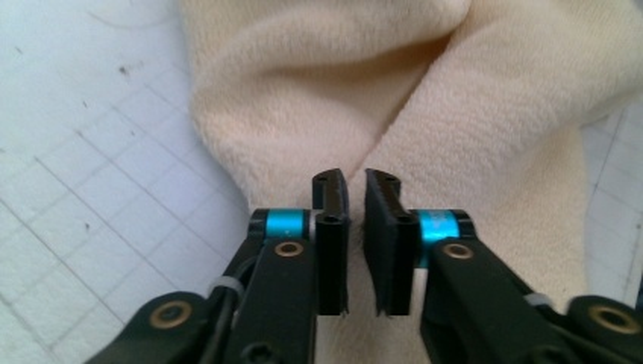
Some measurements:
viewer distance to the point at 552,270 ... 12 centimeters.
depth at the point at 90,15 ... 19 centimeters.
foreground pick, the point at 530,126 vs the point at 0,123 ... The point at 530,126.
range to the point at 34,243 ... 13 centimeters.
